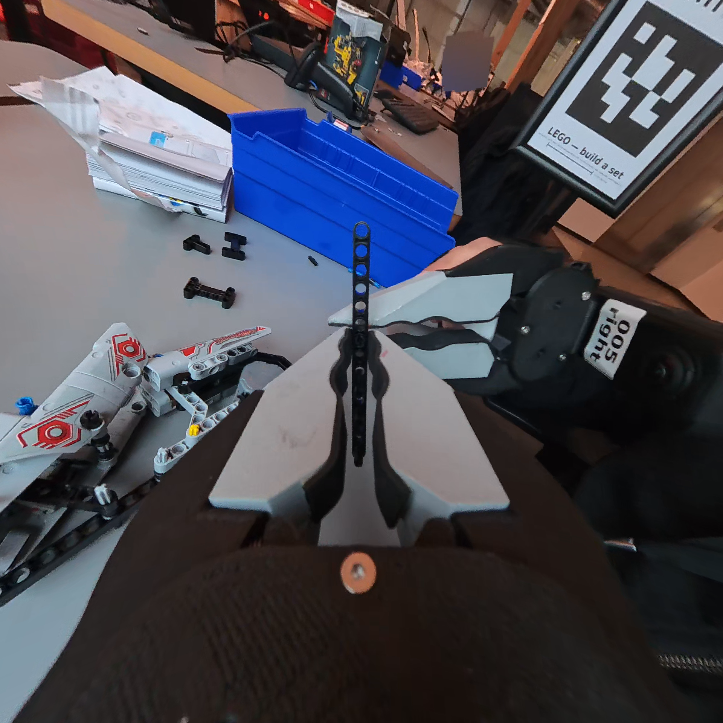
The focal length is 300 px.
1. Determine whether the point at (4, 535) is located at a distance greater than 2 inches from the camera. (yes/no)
yes
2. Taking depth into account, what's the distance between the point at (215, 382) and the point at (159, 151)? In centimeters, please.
32.4 centimeters
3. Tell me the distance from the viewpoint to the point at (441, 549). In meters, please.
0.053 meters
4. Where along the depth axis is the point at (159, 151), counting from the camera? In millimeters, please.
348 millimeters
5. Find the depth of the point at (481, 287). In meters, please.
0.162 meters
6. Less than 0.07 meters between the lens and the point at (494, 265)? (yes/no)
no
